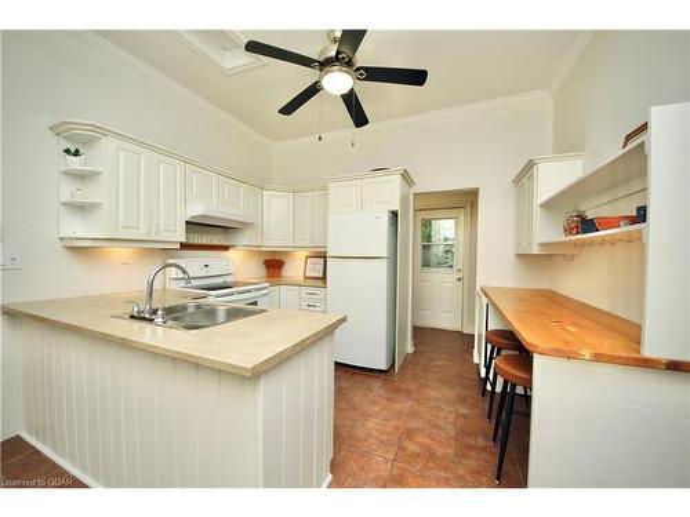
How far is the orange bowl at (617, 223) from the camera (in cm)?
131.3
